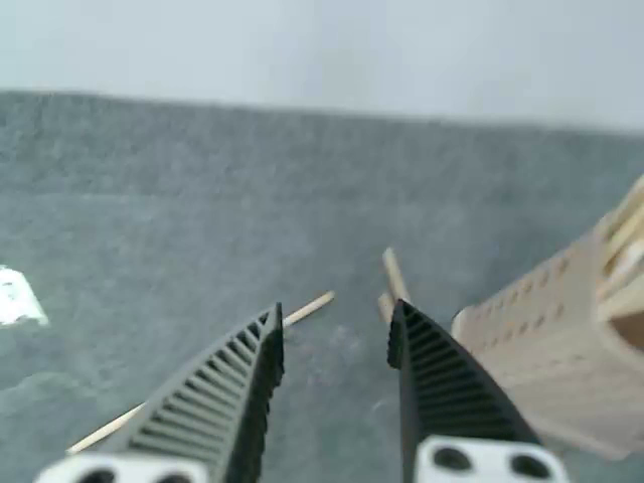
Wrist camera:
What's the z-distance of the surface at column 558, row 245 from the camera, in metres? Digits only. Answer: 0.388
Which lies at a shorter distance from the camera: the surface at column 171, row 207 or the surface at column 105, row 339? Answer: surface at column 105, row 339
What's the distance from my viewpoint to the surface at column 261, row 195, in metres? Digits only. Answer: 0.366
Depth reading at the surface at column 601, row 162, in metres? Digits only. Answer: 0.435
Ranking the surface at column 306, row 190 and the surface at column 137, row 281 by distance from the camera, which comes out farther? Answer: surface at column 306, row 190
